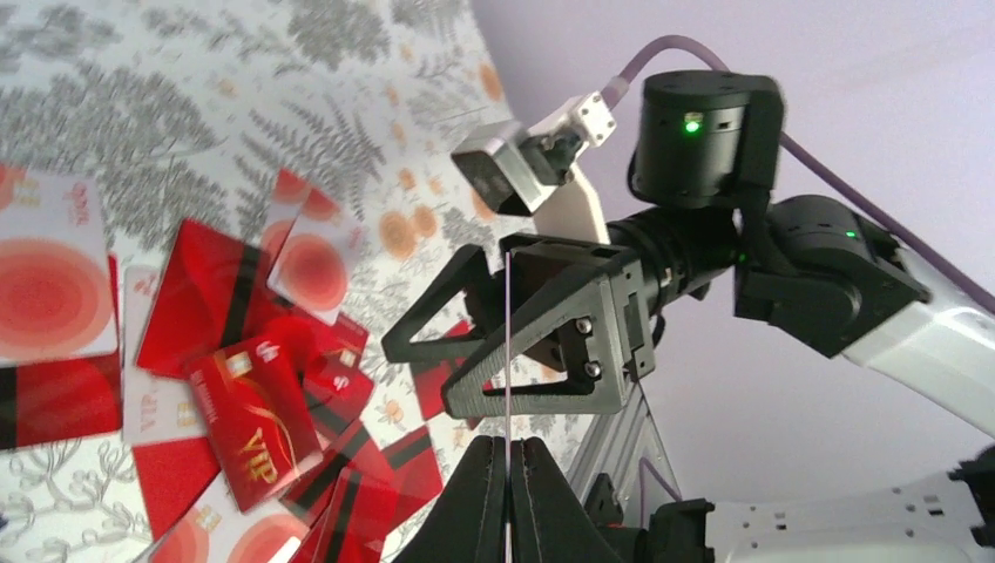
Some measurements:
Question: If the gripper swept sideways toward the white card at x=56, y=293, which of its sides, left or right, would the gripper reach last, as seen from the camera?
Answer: left

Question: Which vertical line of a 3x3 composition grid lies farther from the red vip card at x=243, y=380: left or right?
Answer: right

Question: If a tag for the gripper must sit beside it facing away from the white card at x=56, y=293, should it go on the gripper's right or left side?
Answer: right

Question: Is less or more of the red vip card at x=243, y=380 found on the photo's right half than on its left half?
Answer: less

